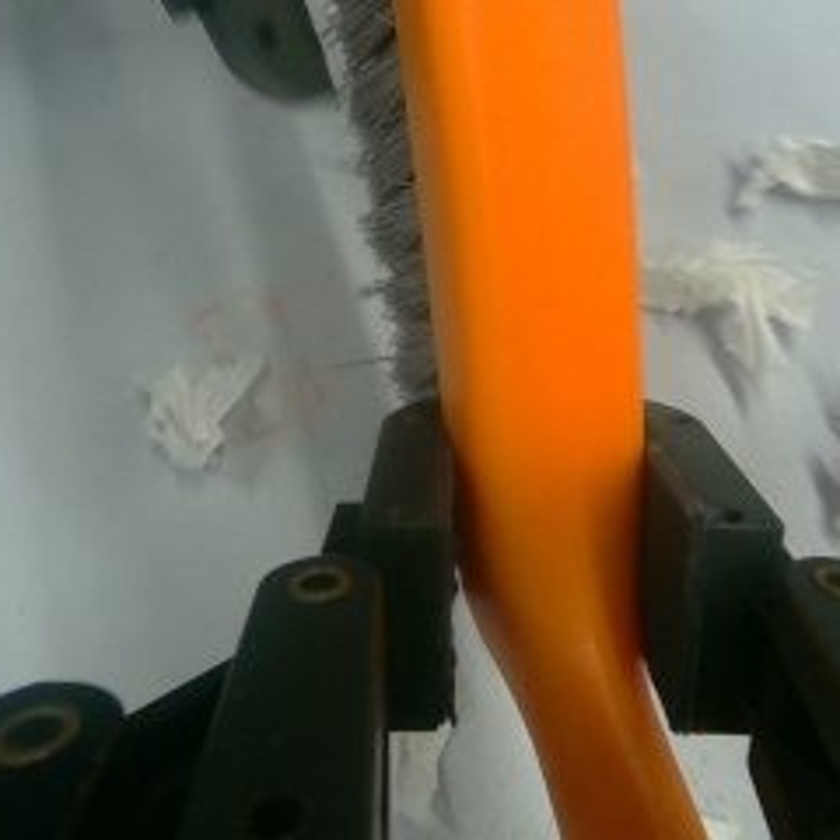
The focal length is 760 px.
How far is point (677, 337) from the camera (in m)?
0.216
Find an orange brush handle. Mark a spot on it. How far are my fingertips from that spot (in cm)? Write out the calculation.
Where the fingertips would meet: pixel (527, 477), depth ≈ 11.2 cm
Orange brush handle: pixel (512, 64), depth ≈ 7.8 cm
Forward = object depth - fingertip depth = 7.8 - 11.2 = -3.4 cm
Right of the fingertips ≈ -0.4 cm
Down from the fingertips ≈ -4.5 cm
Total distance = sqrt(forward^2 + right^2 + down^2) = sqrt((-3.4)^2 + (-0.4)^2 + (-4.5)^2) = 5.7 cm
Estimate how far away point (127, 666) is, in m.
0.191
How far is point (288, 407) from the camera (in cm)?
21.3
